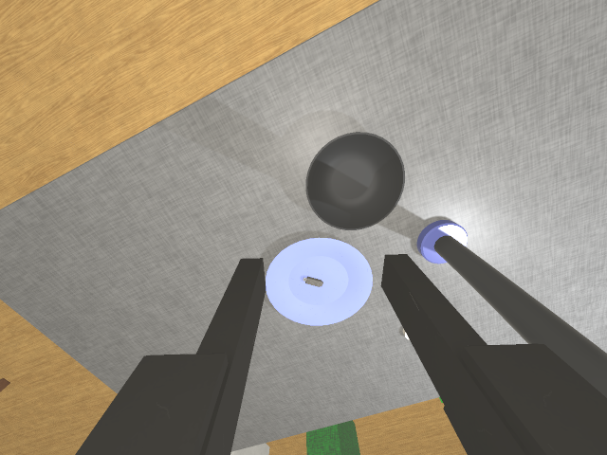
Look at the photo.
Q: the depth at the plate located at (326, 266)? Round it. Use a full sentence.
A: In camera coordinates, the plate located at (326, 266) has a depth of 19 inches.
Q: Where along the depth axis is the bowl located at (355, 181), counting from the camera? Round it. Use a full sentence.
A: The photo places the bowl located at (355, 181) at a depth of 16 inches.
Q: Which has the larger depth value, the point at (266, 424) or the point at (258, 187)? Use a full sentence.
A: Depth comparison of the point at (266, 424) and the point at (258, 187): the farther is the point at (266, 424).
